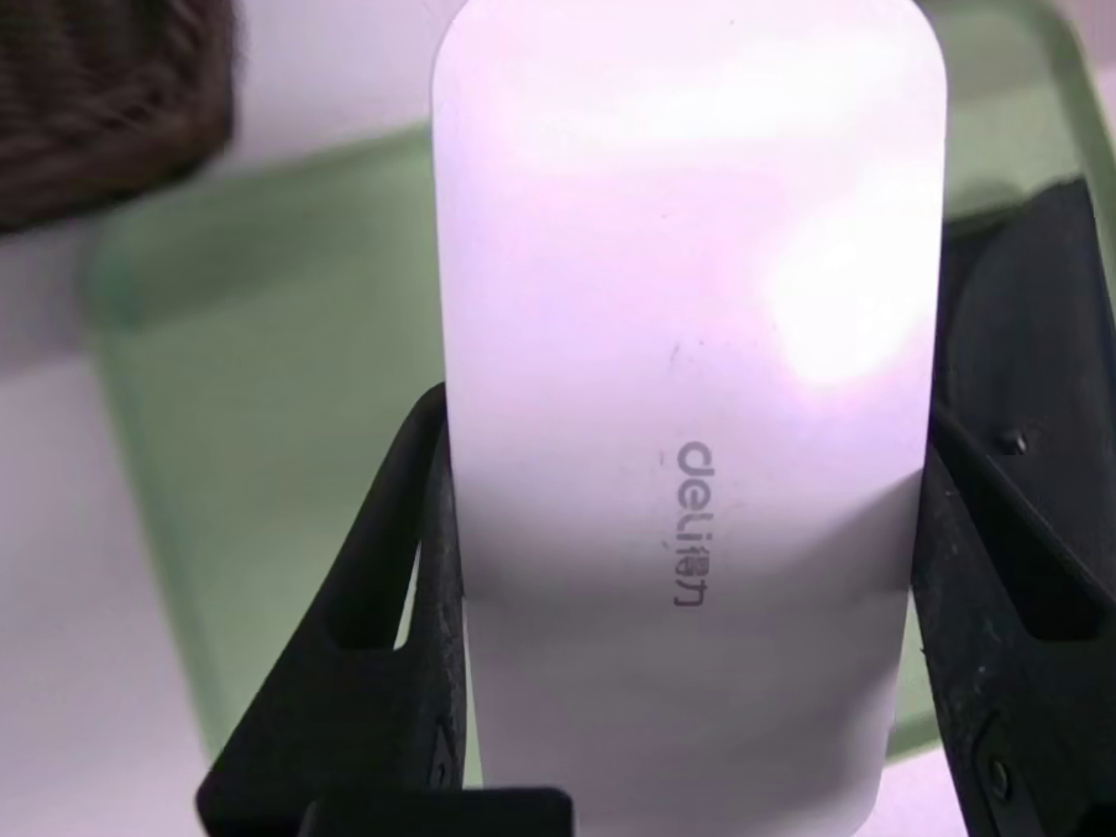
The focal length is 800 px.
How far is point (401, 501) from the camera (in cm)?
10.3
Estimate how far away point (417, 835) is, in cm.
6.5
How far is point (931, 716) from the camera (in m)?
0.294
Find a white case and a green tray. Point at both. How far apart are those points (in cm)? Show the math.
White case: at (687, 124), depth ≈ 9.9 cm
Green tray: at (265, 272), depth ≈ 29.0 cm
Difference across the image ≈ 13.9 cm
Depth difference = 29.0 - 9.9 = 19.1 cm
Distance = √(difference across the image² + depth difference²) = √(13.9² + 19.1²) = 23.6 cm
